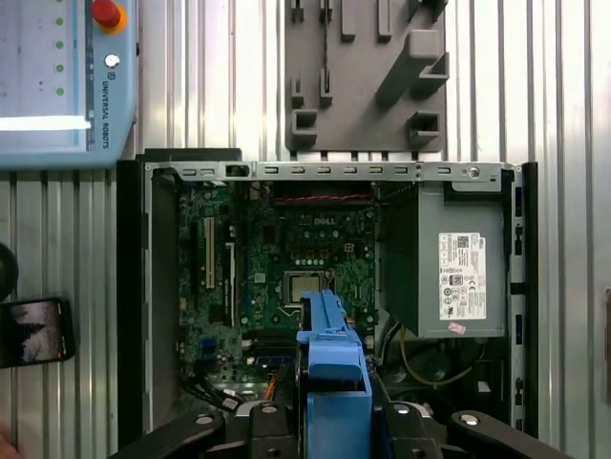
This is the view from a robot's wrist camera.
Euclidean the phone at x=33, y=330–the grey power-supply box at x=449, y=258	49.0 centimeters
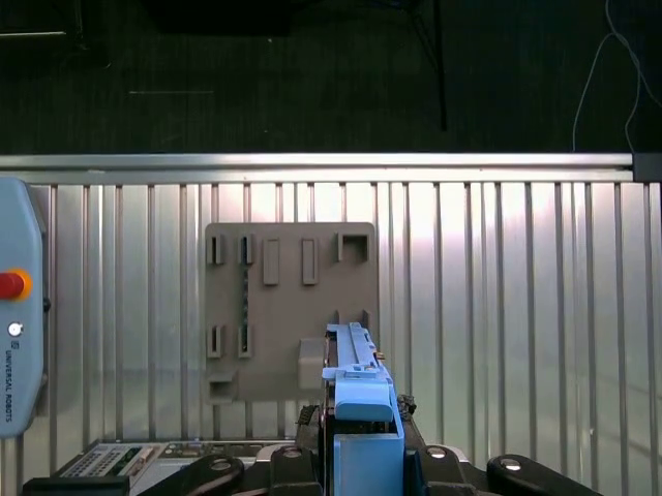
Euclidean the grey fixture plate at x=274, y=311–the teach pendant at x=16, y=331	28.8 centimeters
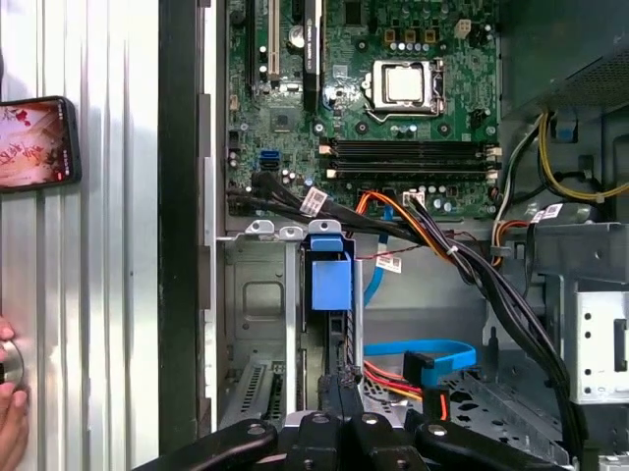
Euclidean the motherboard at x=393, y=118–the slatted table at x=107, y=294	30.7 centimeters
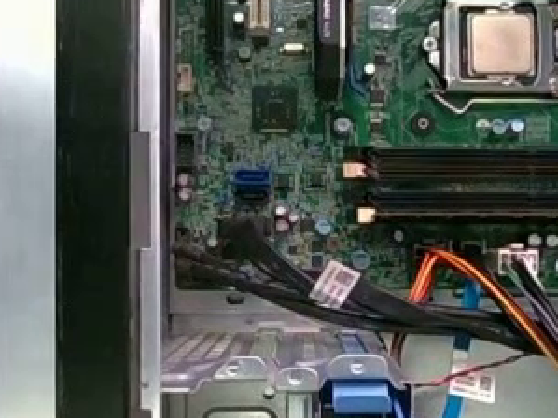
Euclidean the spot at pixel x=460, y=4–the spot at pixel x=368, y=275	13.7 centimeters
